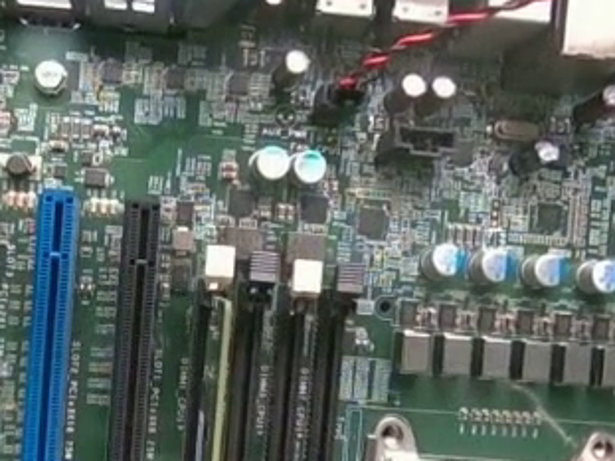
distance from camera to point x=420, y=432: 204 mm
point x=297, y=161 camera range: 194 mm
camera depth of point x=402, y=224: 207 mm
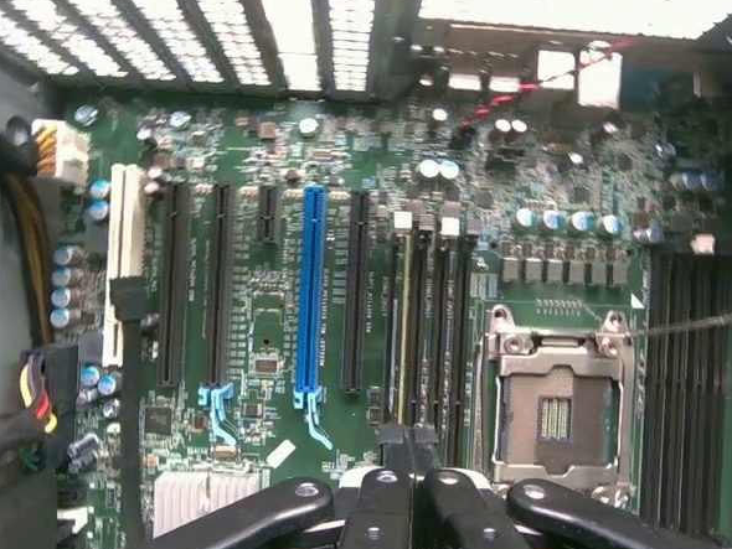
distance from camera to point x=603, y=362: 223 mm
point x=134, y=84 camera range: 218 mm
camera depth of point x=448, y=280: 225 mm
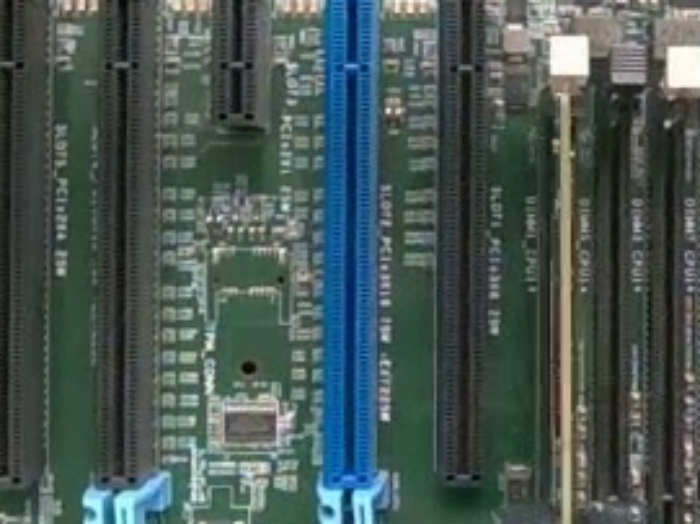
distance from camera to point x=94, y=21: 197 mm
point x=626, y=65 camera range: 169 mm
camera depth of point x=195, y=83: 196 mm
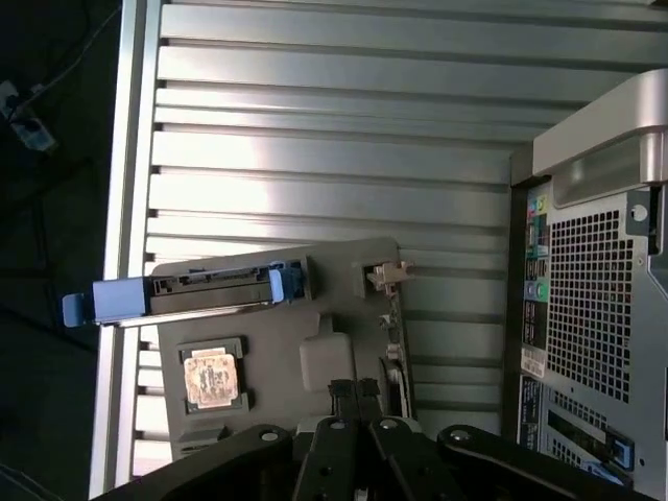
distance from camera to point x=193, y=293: 214 mm
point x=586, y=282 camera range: 268 mm
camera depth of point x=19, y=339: 1207 mm
